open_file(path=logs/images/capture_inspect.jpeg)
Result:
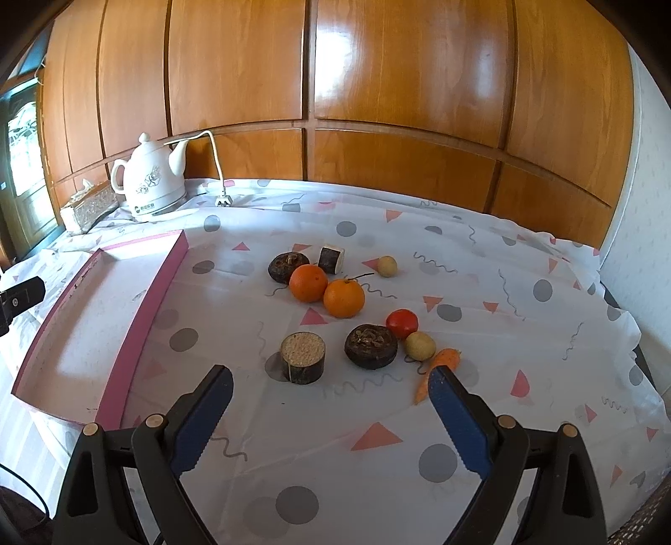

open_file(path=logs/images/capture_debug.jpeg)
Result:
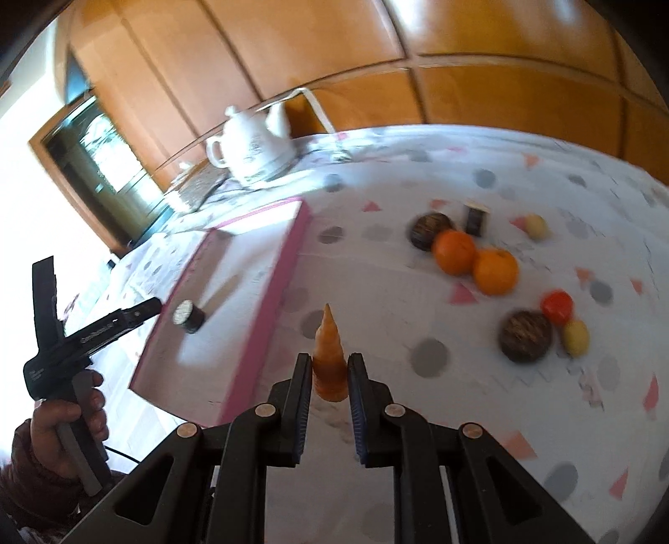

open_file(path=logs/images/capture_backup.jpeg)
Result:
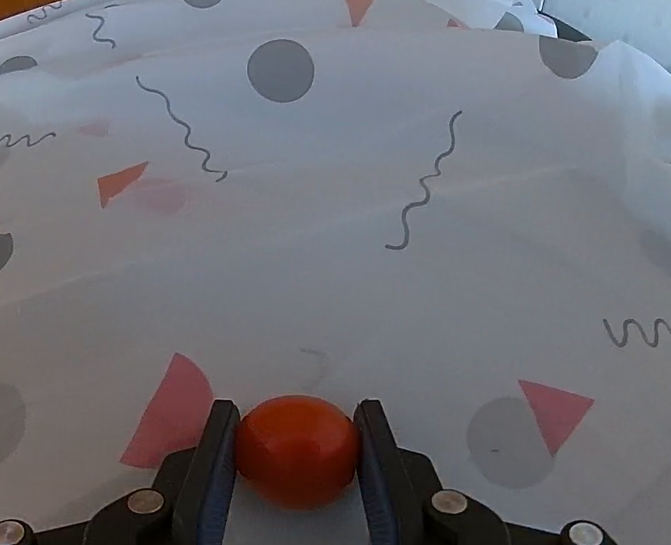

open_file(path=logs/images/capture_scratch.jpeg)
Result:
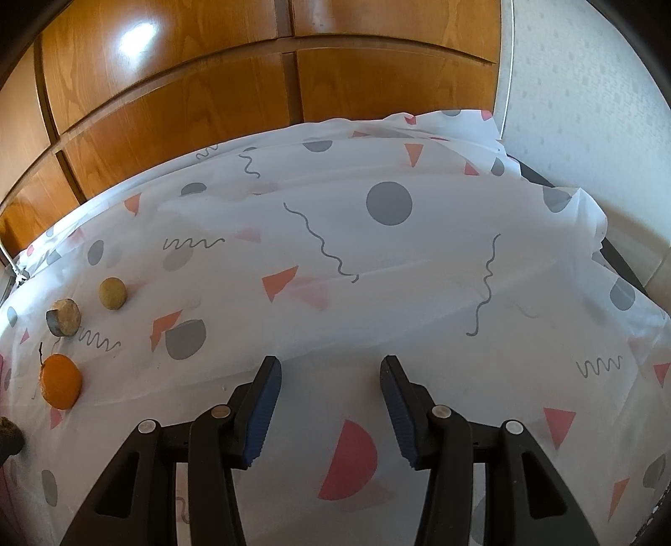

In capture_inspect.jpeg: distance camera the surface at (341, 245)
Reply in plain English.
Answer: It's 36.1 centimeters away.
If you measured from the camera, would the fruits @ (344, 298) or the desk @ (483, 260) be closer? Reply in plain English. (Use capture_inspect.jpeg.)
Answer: The fruits, I think.
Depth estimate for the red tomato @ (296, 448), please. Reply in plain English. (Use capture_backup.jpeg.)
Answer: The depth is 9.8 centimeters.
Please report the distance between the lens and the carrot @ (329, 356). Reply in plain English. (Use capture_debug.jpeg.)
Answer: 11.1 centimeters, roughly.
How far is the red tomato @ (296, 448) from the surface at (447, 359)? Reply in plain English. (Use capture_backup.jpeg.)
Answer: 6.1 centimeters or so.
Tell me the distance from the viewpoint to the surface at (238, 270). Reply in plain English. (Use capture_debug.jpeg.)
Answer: Around 32.5 centimeters.
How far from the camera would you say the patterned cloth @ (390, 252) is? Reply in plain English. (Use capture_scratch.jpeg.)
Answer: The patterned cloth @ (390, 252) sits about 16.8 centimeters away.
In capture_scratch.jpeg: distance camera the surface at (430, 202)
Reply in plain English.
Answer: Looks like 15.4 centimeters.
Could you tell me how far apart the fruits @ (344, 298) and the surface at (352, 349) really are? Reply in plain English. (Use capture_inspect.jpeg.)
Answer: It comes to 5.4 centimeters.
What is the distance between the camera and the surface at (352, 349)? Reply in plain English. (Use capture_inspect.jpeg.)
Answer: 20.5 centimeters from the camera.
